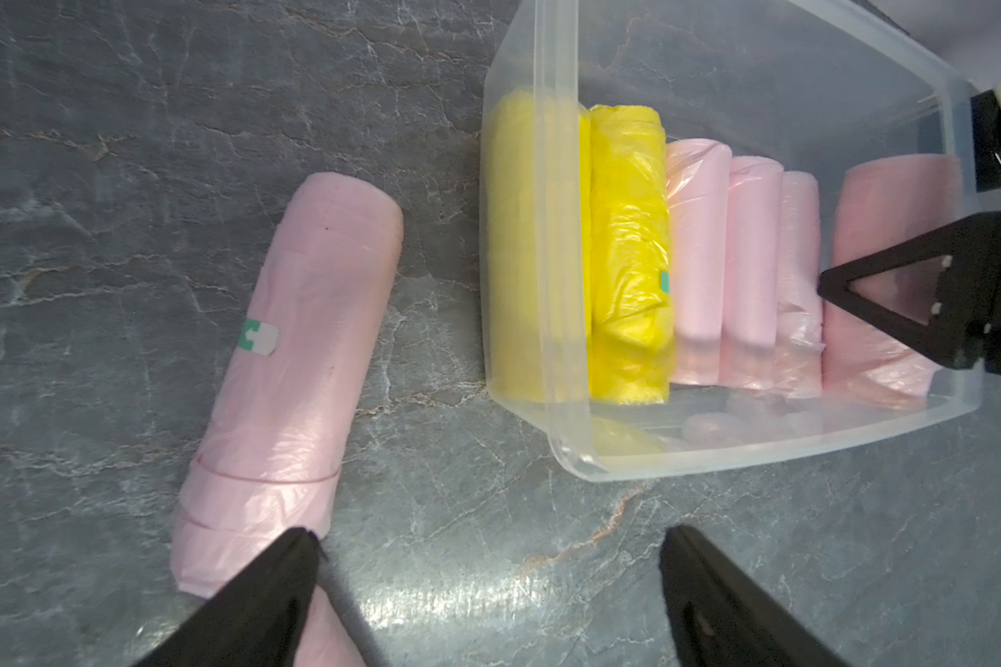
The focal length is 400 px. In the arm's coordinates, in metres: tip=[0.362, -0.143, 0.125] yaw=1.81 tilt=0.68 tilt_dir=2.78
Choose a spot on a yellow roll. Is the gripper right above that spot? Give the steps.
Yellow roll: at (630, 342)
Where the gripper would land: (385, 447)
Error right in the image ≈ 0.103 m
Error up in the image ≈ 0.048 m
Image right, in the arm's axes = (cos(yaw), sin(yaw)) = (cos(1.81), sin(1.81)) = (-0.237, 0.972)
Image up, in the arm's axes = (-sin(yaw), cos(yaw)) = (-0.972, -0.237)
Move = error right × image right + error up × image up = 0.103 × (-0.237, 0.972) + 0.048 × (-0.972, -0.237) = (-0.071, 0.089) m
New position = tip + move = (0.362, -0.143) + (-0.071, 0.089) = (0.291, -0.054) m
Distance to move = √((-0.071)² + 0.089²) = 0.114 m
Lined up (within 0.02 m)? 0.114 ≥ 0.02, so no
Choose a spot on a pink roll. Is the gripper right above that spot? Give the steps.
Pink roll: at (698, 160)
Where the gripper would land: (385, 447)
Error right in the image ≈ 0.154 m
Error up in the image ≈ 0.141 m
Image right, in the arm's axes = (cos(yaw), sin(yaw)) = (cos(1.81), sin(1.81)) = (-0.237, 0.972)
Image up, in the arm's axes = (-sin(yaw), cos(yaw)) = (-0.972, -0.237)
Move = error right × image right + error up × image up = 0.154 × (-0.237, 0.972) + 0.141 × (-0.972, -0.237) = (-0.174, 0.116) m
New position = tip + move = (0.362, -0.143) + (-0.174, 0.116) = (0.188, -0.027) m
Distance to move = √((-0.174)² + 0.116²) = 0.209 m
Lined up (within 0.02 m)? 0.209 ≥ 0.02, so no
